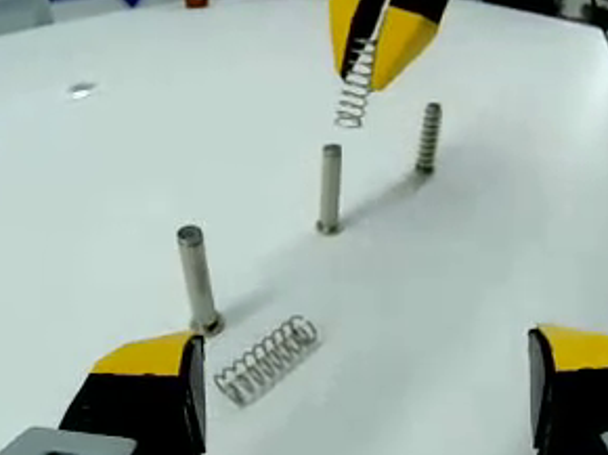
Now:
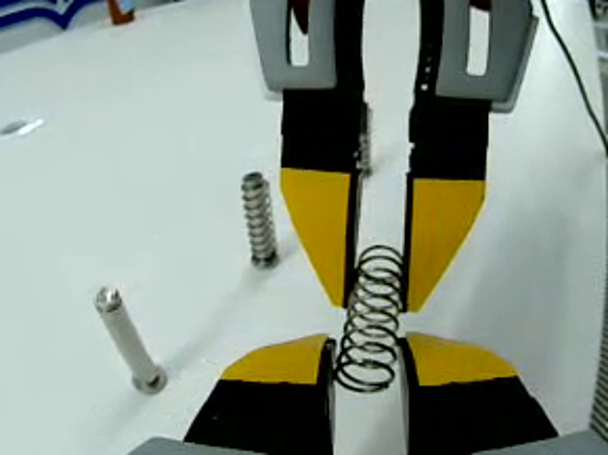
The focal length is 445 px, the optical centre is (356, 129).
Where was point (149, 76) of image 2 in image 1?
[223, 59]
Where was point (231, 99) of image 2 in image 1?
[303, 89]
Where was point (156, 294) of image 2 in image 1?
[221, 247]
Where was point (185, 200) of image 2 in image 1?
[255, 171]
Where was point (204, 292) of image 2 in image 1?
[268, 253]
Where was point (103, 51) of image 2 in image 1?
[178, 28]
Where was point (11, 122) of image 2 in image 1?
[78, 82]
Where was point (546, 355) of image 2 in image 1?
hidden
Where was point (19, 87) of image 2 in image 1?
[91, 51]
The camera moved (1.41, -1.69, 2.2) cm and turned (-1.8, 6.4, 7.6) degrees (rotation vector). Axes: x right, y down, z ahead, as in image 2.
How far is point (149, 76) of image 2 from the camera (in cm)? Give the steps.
Same point in image 1: (223, 59)
Lens distortion: too large to triangulate
Depth ≈ 57.9 cm
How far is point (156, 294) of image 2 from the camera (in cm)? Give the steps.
Same point in image 1: (221, 247)
Lens distortion: too large to triangulate
Depth ≈ 22.0 cm
